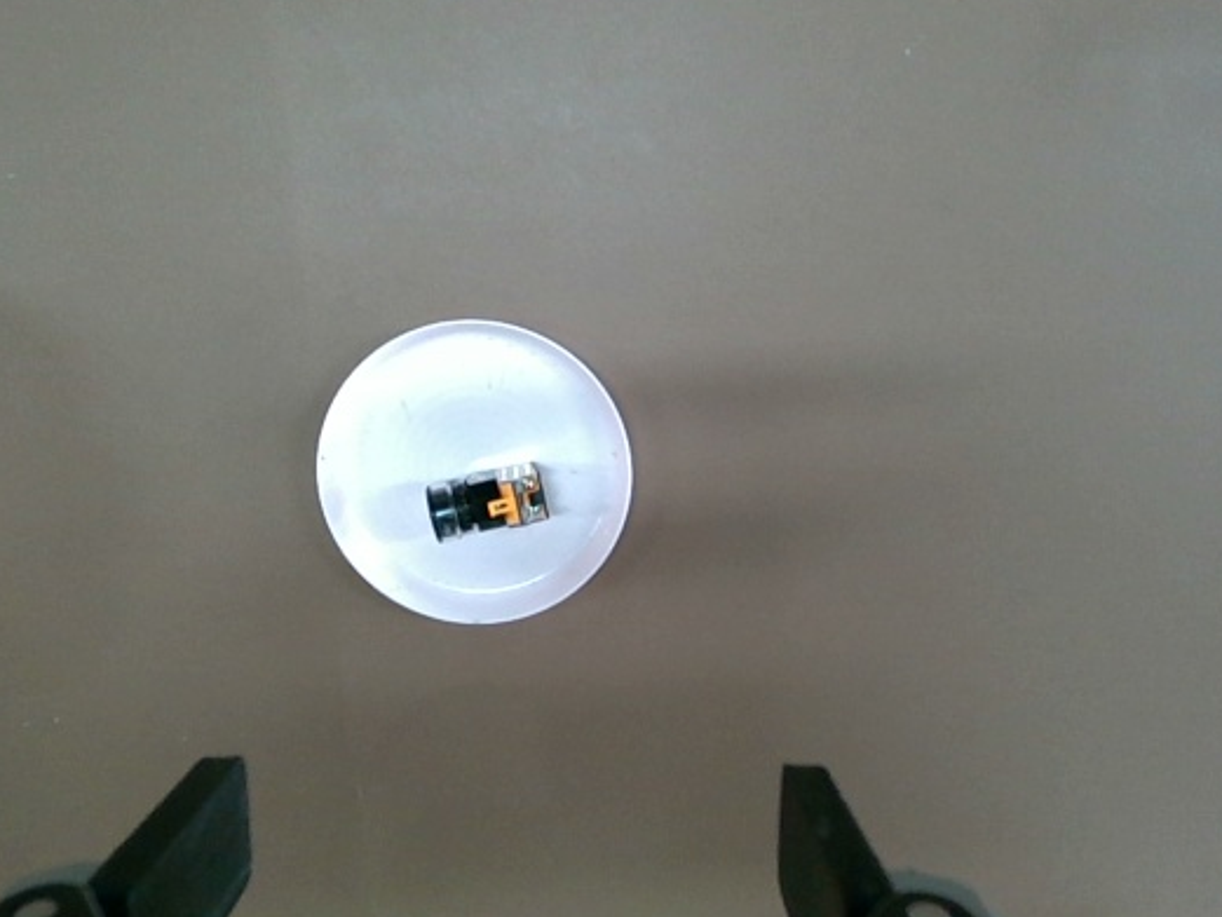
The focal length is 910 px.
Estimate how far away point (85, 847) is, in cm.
60.9
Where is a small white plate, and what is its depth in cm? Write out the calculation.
Position in the image: (453, 399)
Edge pixels: (317, 472), (632, 472)
Size in the image = 632 − 317 = 315 px
True size ≈ 18.6 cm
Distance = focal length × true size / size in the image = 910 × 18.6 / 315 = 53.7 cm
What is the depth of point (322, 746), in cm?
59.3
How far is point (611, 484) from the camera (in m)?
0.55
